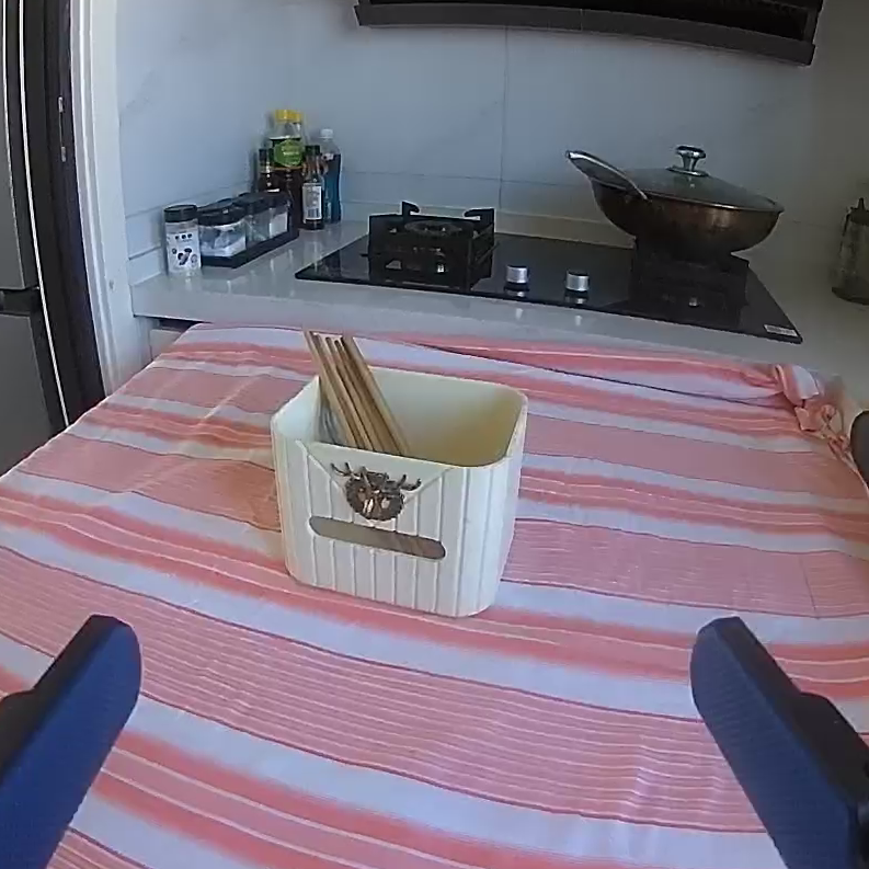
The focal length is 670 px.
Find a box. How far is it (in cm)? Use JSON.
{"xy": [397, 530], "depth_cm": 43.6}
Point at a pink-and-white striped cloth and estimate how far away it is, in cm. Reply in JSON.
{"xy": [359, 847], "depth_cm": 29.8}
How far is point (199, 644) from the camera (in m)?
0.425
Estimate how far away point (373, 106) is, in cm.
132.5
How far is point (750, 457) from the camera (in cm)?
64.9
